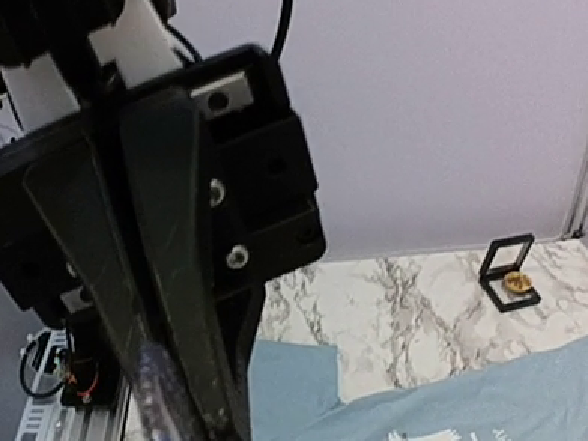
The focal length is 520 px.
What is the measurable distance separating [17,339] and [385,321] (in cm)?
49.7

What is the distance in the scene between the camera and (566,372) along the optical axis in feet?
1.850

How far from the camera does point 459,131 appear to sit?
2.440ft

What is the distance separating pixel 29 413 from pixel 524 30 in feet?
2.714

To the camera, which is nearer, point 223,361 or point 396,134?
point 223,361

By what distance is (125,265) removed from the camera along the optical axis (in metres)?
0.097

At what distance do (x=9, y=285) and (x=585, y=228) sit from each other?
924 millimetres

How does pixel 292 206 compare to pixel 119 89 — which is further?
pixel 292 206

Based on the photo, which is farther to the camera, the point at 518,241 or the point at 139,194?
the point at 518,241

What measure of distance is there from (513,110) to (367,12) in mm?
276

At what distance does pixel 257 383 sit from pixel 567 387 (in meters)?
0.374

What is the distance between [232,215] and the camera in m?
0.143

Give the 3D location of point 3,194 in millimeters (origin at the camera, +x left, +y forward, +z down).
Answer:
(75, 120, -7)

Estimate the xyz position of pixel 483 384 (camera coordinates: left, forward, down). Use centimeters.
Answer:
(-22.4, 55.8, 18.8)

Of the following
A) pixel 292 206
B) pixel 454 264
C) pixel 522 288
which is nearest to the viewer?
pixel 292 206

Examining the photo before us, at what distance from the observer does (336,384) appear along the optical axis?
57.2cm

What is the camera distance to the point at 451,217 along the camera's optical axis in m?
0.824

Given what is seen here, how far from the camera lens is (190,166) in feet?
0.356

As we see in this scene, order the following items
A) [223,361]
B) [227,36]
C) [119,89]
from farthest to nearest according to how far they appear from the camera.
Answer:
1. [227,36]
2. [119,89]
3. [223,361]

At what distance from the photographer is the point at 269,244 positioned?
0.512ft

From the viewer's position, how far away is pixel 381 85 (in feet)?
2.279

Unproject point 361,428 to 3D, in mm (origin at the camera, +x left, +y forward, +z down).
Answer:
(-74, 515, 218)

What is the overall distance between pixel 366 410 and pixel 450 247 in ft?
1.133
